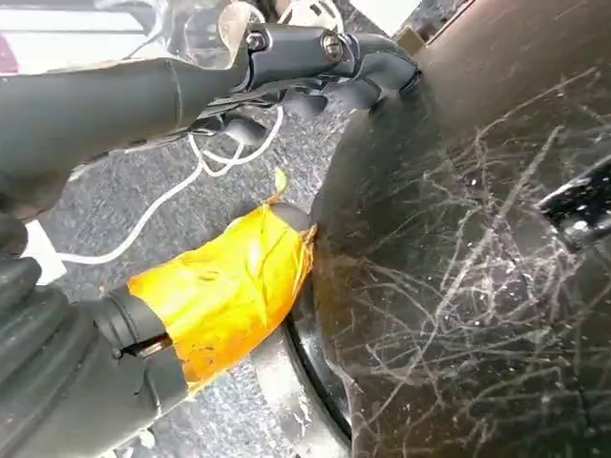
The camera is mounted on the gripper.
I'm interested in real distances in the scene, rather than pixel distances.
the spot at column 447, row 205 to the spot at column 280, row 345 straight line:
2.2 in.
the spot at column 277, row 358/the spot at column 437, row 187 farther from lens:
The spot at column 277, row 358.
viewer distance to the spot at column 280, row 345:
4.1 in.
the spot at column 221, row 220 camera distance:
24.6 in.
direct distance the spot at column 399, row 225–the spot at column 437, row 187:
0.4 in.
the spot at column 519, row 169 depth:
2.6 in.
